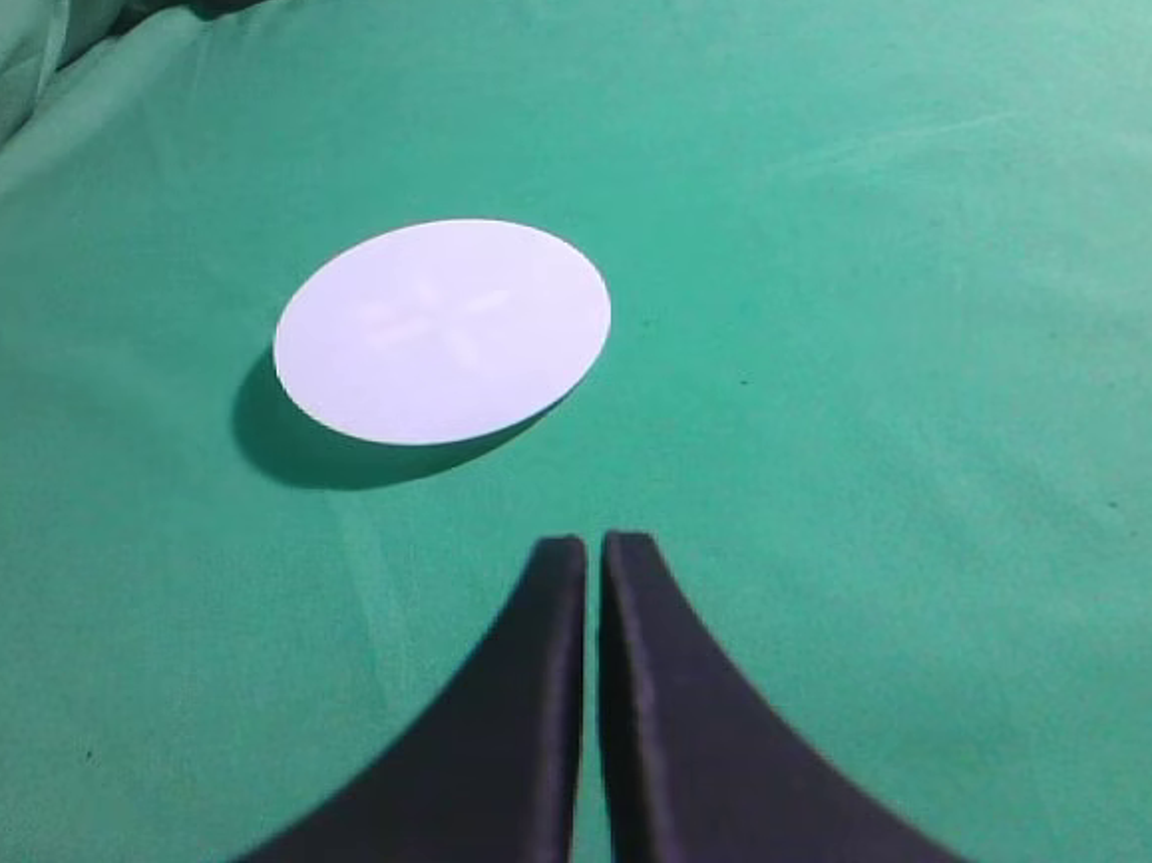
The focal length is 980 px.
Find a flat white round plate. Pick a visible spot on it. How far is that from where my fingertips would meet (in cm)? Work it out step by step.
Where the fingertips would meet: pixel (597, 608), depth ≈ 12.0 cm
Flat white round plate: pixel (442, 329), depth ≈ 34.2 cm
Forward = object depth − fingertip depth = 34.2 − 12.0 = 22.2 cm
Right of the fingertips ≈ -5.0 cm
Down from the fingertips ≈ -4.0 cm
Distance = √(forward² + right² + down²) = √(22.2² + (-5.0)² + (-4.0)²) = 23.1 cm
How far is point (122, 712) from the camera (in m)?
0.260
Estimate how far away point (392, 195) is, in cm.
43.4
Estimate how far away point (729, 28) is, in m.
0.487
